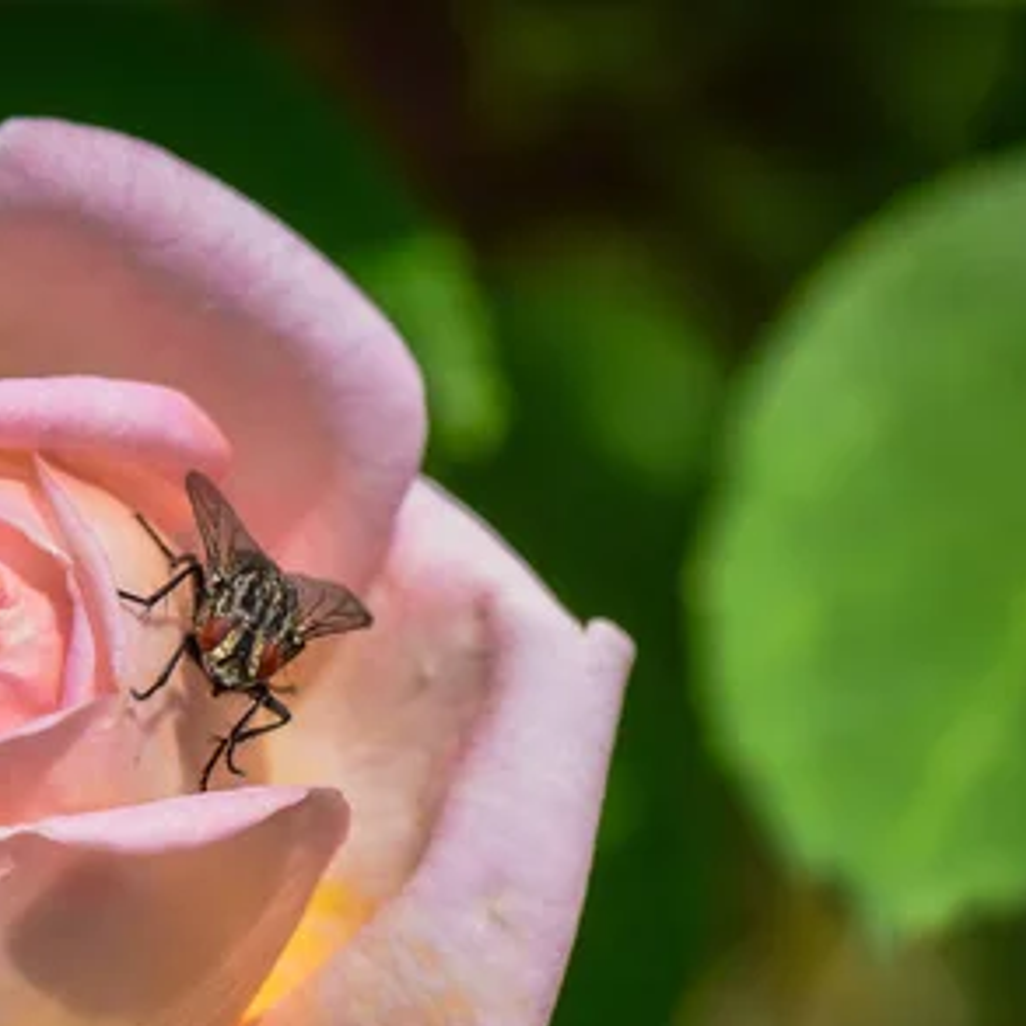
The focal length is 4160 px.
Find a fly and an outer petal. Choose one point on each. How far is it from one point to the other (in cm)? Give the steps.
Fly: pixel (243, 618), depth: about 19.8 cm
Outer petal: pixel (5, 309), depth: about 20.4 cm
Difference across the image: about 1.9 cm
Depth difference = 20.4 - 19.8 = 0.6 cm
Total distance = sqrt(difference across the image^2 + depth difference^2) = sqrt(1.9^2 + 0.6^2) = 2.0 cm
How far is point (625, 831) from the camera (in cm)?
27.6
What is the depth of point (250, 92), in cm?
27.7
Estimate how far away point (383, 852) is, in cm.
20.5
